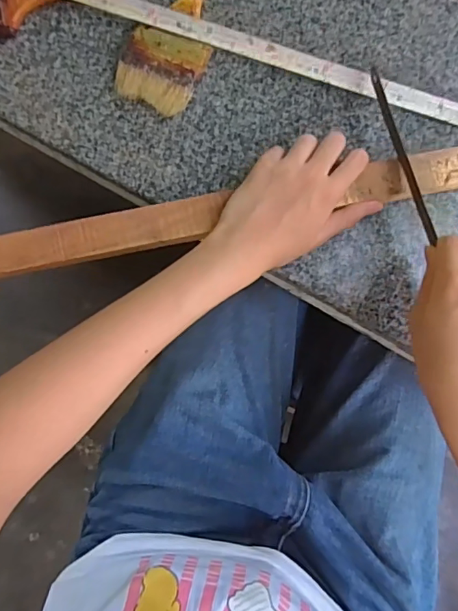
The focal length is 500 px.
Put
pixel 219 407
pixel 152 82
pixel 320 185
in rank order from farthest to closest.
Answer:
pixel 219 407 > pixel 152 82 > pixel 320 185

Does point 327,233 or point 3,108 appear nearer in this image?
point 327,233

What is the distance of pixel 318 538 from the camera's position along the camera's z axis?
0.450 meters

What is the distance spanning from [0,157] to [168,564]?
3.134 ft

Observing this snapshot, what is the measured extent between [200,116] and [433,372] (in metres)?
0.290

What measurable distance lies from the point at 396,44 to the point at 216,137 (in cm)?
18.4

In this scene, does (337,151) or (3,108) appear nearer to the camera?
(337,151)

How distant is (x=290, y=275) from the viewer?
433mm

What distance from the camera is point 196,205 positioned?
406mm

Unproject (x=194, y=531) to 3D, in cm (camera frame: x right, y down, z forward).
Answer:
(-3.2, 20.6, 46.2)

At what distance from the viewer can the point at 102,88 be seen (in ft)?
1.457

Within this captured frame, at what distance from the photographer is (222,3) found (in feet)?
1.468

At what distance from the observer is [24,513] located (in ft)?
3.342

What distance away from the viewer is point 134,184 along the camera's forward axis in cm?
43.7

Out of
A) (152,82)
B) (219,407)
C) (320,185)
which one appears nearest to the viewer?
(320,185)

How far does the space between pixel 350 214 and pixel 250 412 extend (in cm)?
21.6

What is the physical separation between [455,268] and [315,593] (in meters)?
0.299

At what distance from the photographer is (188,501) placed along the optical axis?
0.462 metres

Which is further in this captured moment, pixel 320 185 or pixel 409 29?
pixel 409 29

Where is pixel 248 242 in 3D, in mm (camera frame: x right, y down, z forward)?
(14, -49, 377)

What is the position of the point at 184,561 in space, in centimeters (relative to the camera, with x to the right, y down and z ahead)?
(-3.7, 21.0, 41.4)

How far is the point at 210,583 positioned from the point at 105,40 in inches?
18.65

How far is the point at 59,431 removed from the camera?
1.014ft
